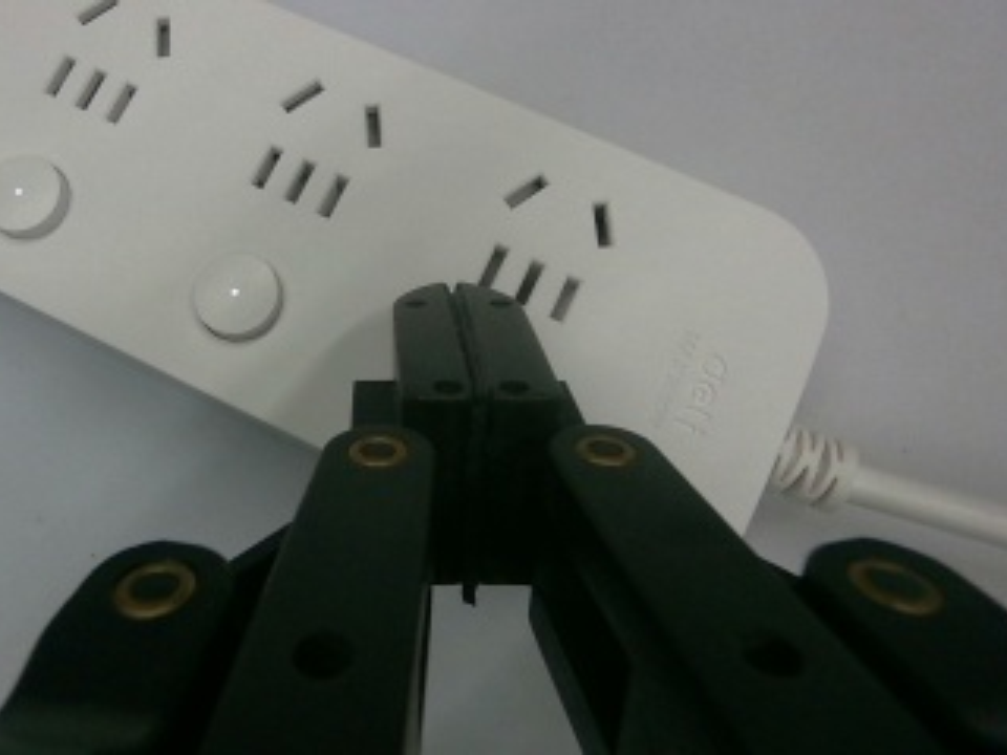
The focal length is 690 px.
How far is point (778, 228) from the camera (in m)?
0.112
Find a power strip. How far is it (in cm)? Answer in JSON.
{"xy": [180, 165], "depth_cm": 11.7}
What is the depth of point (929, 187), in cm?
14.3
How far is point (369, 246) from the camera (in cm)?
11.3
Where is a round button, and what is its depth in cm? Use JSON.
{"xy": [237, 287], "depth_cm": 11.2}
